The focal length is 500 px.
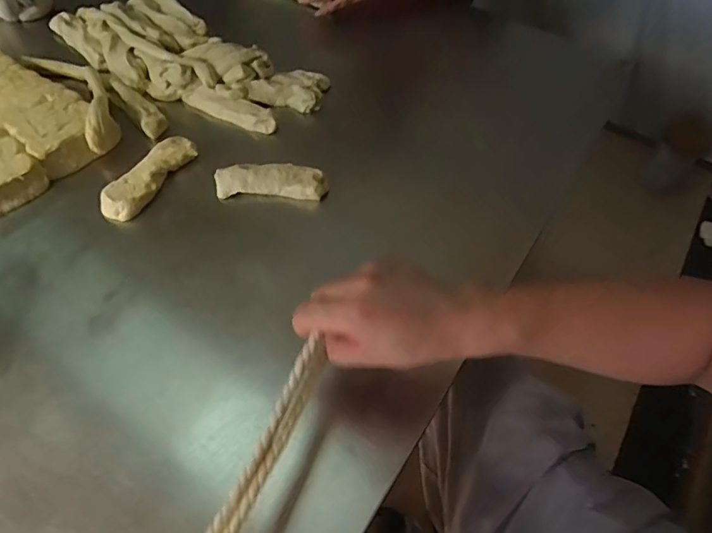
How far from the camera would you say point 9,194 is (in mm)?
613

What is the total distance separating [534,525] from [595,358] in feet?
0.63

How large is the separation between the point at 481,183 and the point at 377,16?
447 millimetres

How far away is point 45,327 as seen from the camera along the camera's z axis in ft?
1.72

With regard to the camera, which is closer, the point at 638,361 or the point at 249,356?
the point at 638,361

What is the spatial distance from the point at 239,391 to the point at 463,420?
0.28m

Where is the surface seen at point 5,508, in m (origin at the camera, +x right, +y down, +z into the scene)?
(-0.298, 0.205, 0.428)

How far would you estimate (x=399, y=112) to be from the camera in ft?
3.90

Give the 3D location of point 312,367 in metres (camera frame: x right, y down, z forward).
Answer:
(-0.037, 0.086, 0.430)

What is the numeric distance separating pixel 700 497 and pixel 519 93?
0.77 m

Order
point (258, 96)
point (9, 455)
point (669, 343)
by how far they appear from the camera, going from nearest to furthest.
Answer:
point (669, 343), point (9, 455), point (258, 96)

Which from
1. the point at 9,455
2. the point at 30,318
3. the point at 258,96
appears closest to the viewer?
the point at 9,455

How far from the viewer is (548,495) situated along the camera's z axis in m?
0.51

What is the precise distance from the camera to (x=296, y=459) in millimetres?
469

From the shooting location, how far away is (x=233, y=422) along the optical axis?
0.48m

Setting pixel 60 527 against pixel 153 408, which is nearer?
pixel 60 527

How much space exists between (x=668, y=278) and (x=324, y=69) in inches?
36.58

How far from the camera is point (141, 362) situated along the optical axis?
0.52 m

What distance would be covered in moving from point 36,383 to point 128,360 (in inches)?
3.27

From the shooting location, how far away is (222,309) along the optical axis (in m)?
0.57

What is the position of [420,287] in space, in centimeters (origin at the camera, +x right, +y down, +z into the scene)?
(5.2, 1.7, 40.3)

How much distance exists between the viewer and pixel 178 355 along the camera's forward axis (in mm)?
528

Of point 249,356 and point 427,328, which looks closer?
point 427,328
